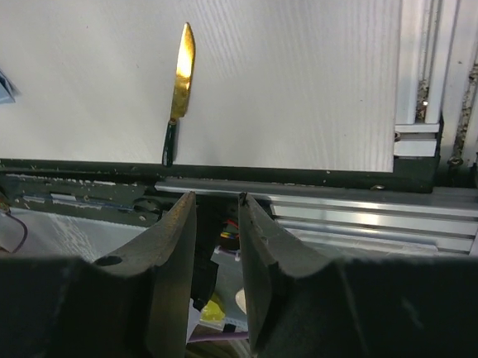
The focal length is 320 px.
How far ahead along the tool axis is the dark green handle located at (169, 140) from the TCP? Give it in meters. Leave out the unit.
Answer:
0.178
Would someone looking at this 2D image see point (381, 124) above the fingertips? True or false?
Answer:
True.
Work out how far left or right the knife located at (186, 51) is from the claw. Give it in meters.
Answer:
left by 0.029
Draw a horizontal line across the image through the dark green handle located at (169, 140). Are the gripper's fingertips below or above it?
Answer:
Below.
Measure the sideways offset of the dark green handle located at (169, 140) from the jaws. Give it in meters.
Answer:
left by 0.057
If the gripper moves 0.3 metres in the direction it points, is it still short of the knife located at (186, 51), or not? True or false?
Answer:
False.
